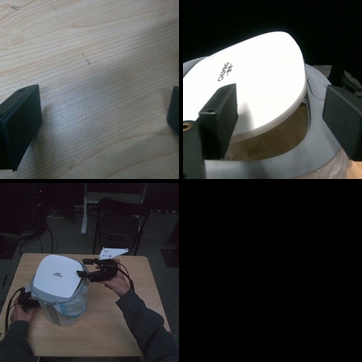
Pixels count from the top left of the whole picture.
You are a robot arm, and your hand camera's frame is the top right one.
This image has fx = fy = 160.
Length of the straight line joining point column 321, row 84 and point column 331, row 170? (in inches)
Roughly 3.8in.
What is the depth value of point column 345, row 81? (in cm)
Roughly 158.7cm.
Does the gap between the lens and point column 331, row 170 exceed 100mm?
Yes.
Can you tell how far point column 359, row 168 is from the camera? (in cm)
Roughly 36.5cm.
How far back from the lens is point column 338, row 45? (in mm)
Roughly 1413mm.
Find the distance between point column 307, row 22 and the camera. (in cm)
Roughly 128.7cm.
